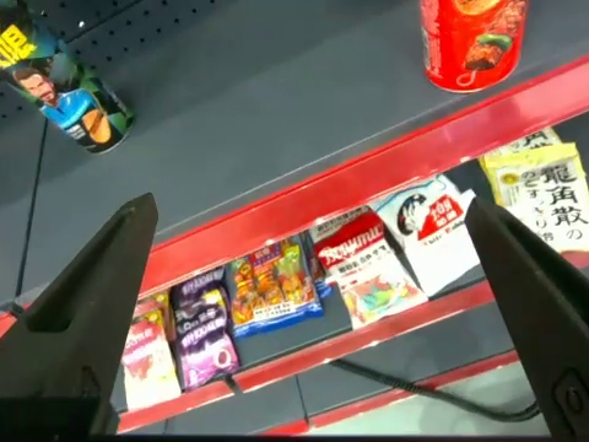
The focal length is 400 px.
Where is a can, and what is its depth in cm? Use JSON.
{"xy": [471, 28], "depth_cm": 25.4}
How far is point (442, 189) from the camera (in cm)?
66.1
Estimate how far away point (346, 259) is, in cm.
67.2
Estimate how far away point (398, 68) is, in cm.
33.2
